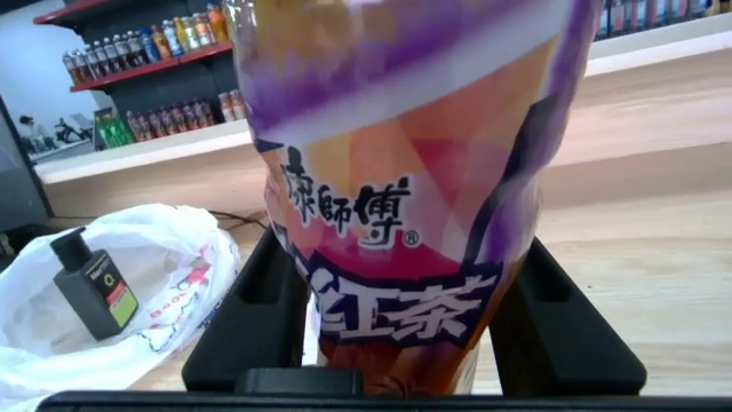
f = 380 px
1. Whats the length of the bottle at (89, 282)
13.7 centimetres
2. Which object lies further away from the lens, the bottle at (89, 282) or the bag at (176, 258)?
the bag
